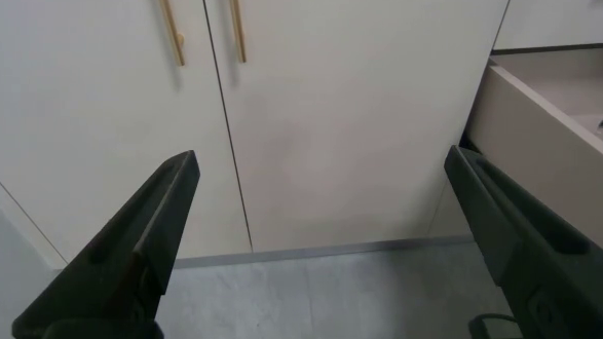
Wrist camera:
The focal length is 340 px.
Let me know how far beyond the spot at pixel (162, 128) the spot at pixel (365, 307) sits along the viewing direction. [inches] 9.6
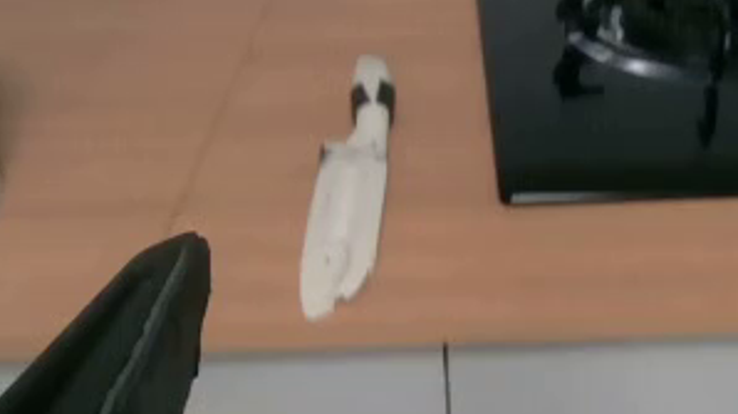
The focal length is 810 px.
Let me know how far beyond the spot at pixel (45, 268) the spot at pixel (117, 172) sits along the viewing direction. [inches] 2.8
